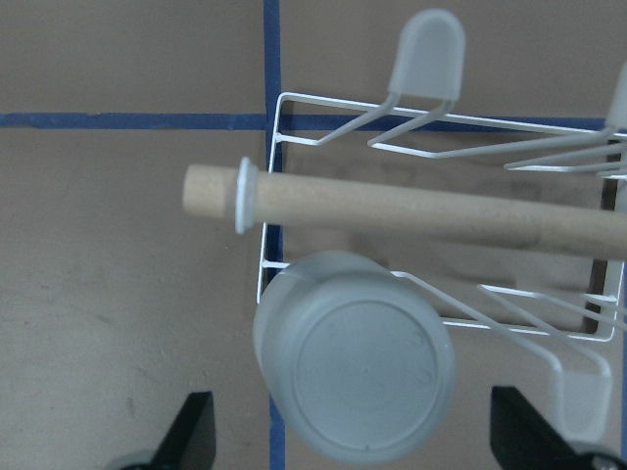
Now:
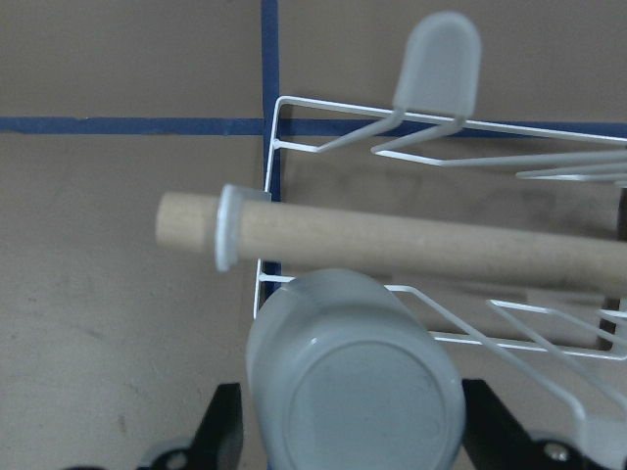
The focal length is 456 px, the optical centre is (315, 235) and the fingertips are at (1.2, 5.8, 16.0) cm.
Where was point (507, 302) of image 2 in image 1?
[498, 286]
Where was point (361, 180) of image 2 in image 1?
[358, 172]
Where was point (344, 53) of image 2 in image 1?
[342, 52]
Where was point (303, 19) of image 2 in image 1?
[303, 20]
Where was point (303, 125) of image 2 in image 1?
[303, 121]
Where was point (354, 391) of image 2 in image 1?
[354, 346]
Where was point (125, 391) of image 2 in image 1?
[134, 374]
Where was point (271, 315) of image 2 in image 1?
[277, 291]
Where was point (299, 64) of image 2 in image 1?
[299, 62]
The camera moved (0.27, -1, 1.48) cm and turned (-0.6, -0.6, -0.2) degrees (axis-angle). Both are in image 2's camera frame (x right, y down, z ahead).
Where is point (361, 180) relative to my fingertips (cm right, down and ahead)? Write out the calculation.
Same point in image 1: (358, 172)
Lens distortion: small
Without the rotation = (358, 172) rotated by (0.6, 0.6, 0.2) degrees = (363, 167)
Shift in y = 167 - 180 = -13 px
Pixels from centre = 167 - 235 = -68 px
Depth = (focal length * move down - pixels from centre * move ahead) / shift = (456 * (-1) - (-68) * 1.48) / (-13) = (-456 - (-100.64)) / (-13) = -355.36 / (-13) = 27.3 cm
Right of the camera = (x - centre x) * depth / focal length = (361 - 315) * 27.3 / 456 = 2.8 cm
Down from the camera = (y - centre y) * depth / focal length = (180 - 235) * 27.3 / 456 = -3.3 cm
Offset = (right, down, depth) - fingertips = (2.8, -3.3, 27.3) - (1.2, 5.8, 16.0) = (1.6, -9.1, 11.3) cm
Between the fingers? no
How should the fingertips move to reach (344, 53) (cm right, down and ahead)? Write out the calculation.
Same point in image 1: (342, 52)
Lens distortion: small
Without the rotation = (342, 52) rotated by (0.6, 0.6, 0.2) degrees = (348, 46)
Shift in y = 46 - 53 = -7 px, too small to triangulate
Depth by eye ~ 26.8 cm
Right of the camera = (x - centre x) * depth / focal length = (344 - 315) * 26.8 / 456 = 1.7 cm
Down from the camera = (y - centre y) * depth / focal length = (53 - 235) * 26.8 / 456 = -10.7 cm
Offset = (right, down, depth) - fingertips = (1.7, -10.7, 26.8) - (1.2, 5.8, 16.0) = (0.5, -16.5, 10.8) cm
Between the fingers? no
